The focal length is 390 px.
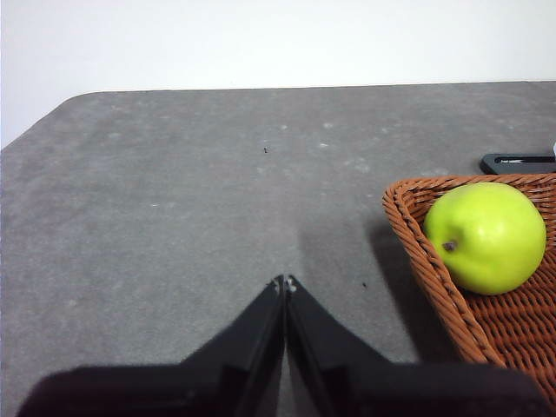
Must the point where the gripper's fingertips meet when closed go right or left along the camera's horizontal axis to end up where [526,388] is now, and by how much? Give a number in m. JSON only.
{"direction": "right", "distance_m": 0.033}

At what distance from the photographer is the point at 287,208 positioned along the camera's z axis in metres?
0.399

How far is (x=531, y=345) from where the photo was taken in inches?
9.46

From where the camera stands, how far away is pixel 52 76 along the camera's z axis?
28.06 inches

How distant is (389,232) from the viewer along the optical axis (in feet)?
1.190

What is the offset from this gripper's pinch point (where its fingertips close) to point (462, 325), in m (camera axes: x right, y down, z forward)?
(0.086, 0.029, 0.059)

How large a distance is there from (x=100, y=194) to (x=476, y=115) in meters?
0.547

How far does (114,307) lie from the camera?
290 millimetres

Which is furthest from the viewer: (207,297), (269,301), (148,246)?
(148,246)

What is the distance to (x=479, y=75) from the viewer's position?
2.511 feet

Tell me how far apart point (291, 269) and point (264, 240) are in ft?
0.154

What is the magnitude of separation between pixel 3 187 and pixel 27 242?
13.1 cm

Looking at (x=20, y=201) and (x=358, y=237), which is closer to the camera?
(x=358, y=237)

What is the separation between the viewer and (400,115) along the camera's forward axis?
0.621 meters

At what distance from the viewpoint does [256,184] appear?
44.1 cm

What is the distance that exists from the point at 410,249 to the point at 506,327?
3.19 inches

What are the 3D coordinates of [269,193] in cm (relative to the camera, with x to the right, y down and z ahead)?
(-1.6, -1.7, 42.4)

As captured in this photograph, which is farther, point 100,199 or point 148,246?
point 100,199

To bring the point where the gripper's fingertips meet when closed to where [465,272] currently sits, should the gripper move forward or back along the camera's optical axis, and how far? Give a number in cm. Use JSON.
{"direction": "forward", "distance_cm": 11.3}

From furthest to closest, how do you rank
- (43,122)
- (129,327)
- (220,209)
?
(43,122) > (220,209) > (129,327)

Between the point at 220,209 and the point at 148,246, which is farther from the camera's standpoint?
the point at 220,209

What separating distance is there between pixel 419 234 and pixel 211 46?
23.15 inches

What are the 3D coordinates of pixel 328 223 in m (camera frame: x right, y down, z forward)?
(0.042, 0.014, 0.376)

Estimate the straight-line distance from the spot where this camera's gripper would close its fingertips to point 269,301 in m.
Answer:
0.024

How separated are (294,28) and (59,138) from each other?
0.422 m

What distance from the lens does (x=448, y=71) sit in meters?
0.757

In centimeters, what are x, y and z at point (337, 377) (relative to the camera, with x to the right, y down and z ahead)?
(0.8, 2.6, 6.2)
